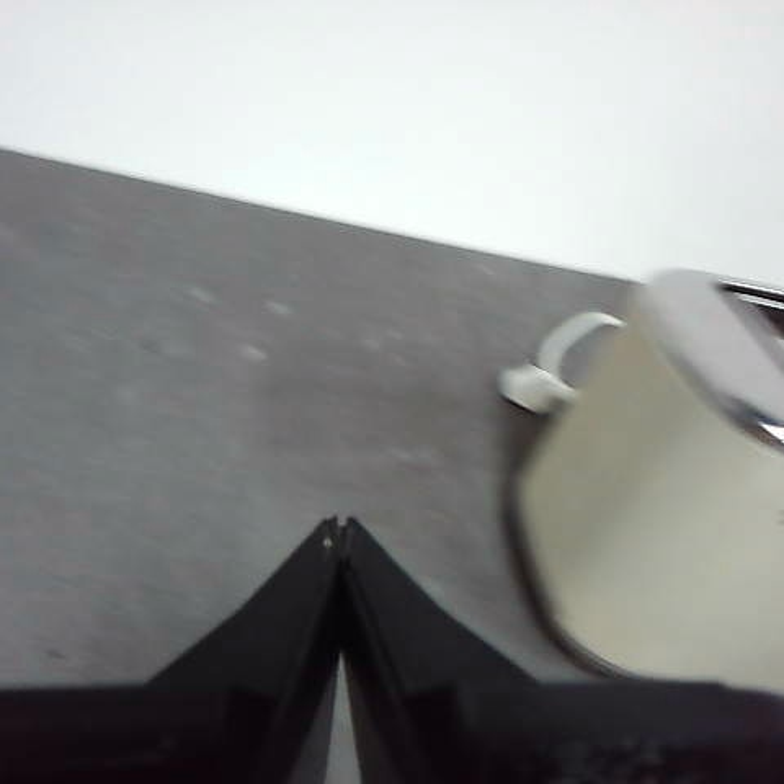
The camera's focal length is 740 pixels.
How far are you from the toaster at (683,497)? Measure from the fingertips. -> Around 24.5 centimetres
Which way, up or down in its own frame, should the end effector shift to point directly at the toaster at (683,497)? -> Down
